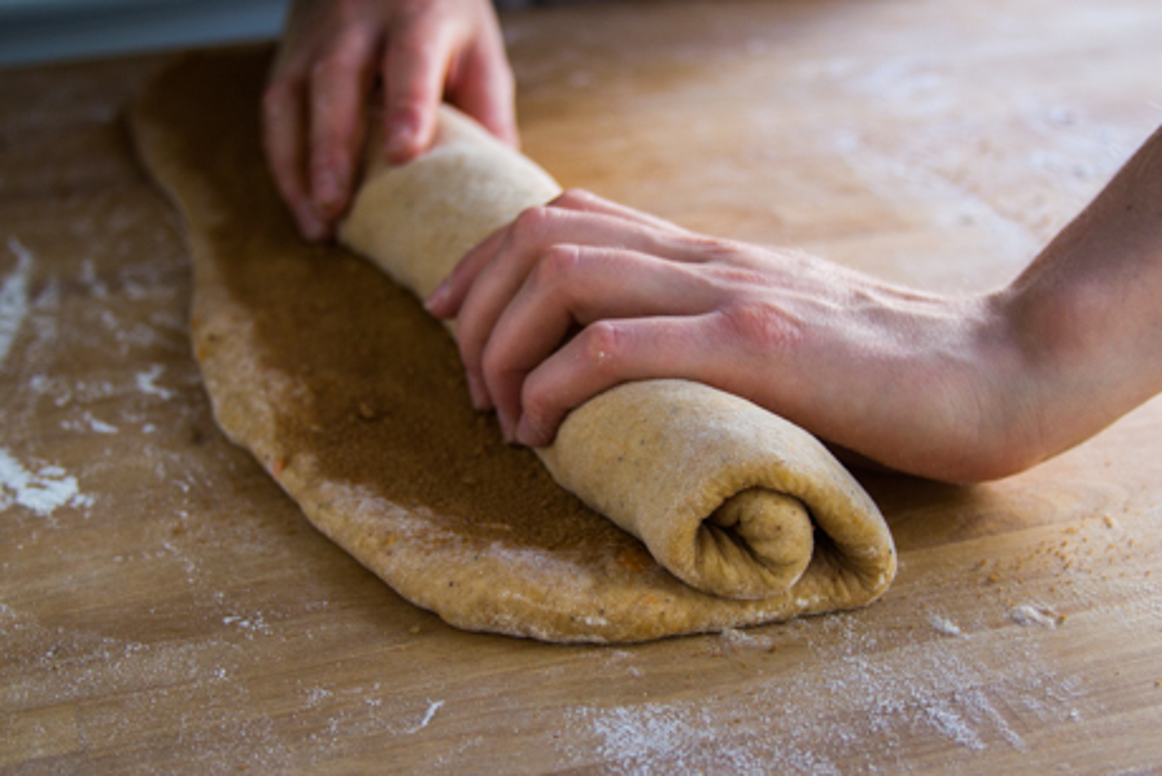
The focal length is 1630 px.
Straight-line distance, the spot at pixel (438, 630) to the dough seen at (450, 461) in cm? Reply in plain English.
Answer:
The vector from the spot at pixel (438, 630) to the dough seen at (450, 461) has a length of 8.0 cm.
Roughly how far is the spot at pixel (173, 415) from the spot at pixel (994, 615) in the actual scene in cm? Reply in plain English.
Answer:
From the spot at pixel (173, 415) to the spot at pixel (994, 615) it is 31.6 cm.
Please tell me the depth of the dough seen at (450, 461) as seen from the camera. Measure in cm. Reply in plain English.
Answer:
Relative to the camera, the dough seen at (450, 461) sits at a depth of 58.2 cm.
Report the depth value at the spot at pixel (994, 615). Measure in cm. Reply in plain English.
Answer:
The picture puts the spot at pixel (994, 615) at a depth of 51.2 cm.
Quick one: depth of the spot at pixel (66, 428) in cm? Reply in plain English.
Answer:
The spot at pixel (66, 428) sits 62.3 cm from the camera.
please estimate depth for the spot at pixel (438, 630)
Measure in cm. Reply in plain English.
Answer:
The camera is separated from the spot at pixel (438, 630) by 52.0 cm.
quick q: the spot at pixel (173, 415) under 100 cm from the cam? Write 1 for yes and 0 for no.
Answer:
1
